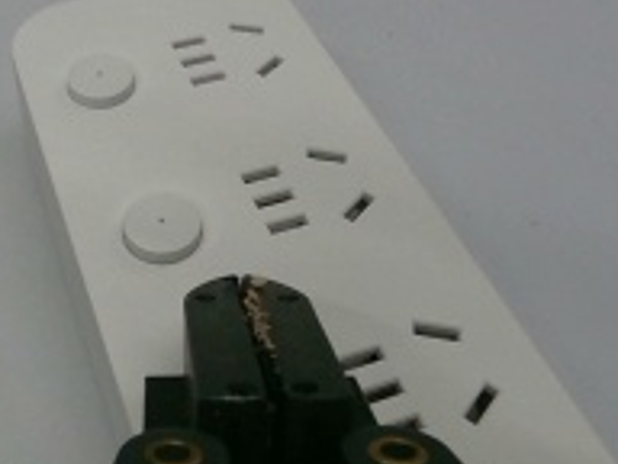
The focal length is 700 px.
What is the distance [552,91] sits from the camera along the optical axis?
0.692 ft

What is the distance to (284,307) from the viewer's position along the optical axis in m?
0.09

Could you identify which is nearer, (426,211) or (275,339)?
(275,339)

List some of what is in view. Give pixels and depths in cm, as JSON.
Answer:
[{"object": "white power strip", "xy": [268, 201], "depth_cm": 13.6}]

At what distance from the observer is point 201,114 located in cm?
14.5

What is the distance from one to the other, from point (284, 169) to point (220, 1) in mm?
54

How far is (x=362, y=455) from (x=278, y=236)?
0.212ft

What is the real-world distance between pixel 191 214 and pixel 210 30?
0.06 metres

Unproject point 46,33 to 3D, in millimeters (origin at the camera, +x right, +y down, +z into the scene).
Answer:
(-60, -45, 154)

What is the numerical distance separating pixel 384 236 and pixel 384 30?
0.10 meters

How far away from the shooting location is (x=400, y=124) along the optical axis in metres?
0.20

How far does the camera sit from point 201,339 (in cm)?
8.3

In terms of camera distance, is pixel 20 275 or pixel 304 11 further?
pixel 304 11

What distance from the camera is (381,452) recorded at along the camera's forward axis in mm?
71

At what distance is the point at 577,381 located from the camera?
156 mm

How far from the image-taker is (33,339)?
141 mm

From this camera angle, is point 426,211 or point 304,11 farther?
point 304,11

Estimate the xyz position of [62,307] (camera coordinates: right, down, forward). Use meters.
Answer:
(-0.054, 0.016, 0.147)
